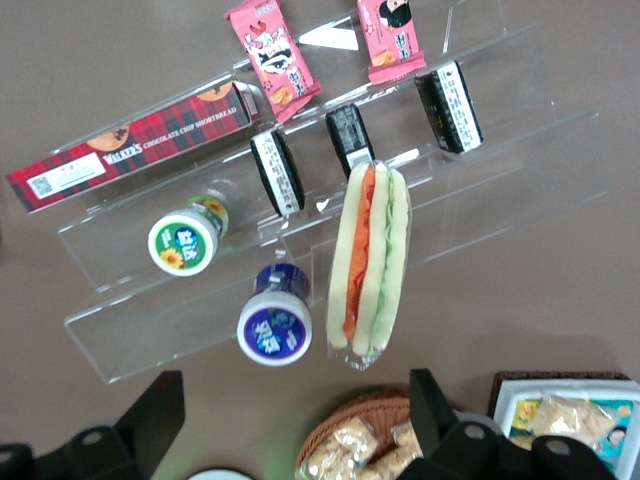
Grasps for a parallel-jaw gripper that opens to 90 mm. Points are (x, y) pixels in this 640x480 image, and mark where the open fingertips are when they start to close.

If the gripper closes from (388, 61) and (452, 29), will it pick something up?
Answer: No

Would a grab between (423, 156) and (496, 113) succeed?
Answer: Yes

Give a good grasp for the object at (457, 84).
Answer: [[419, 130], [477, 111]]

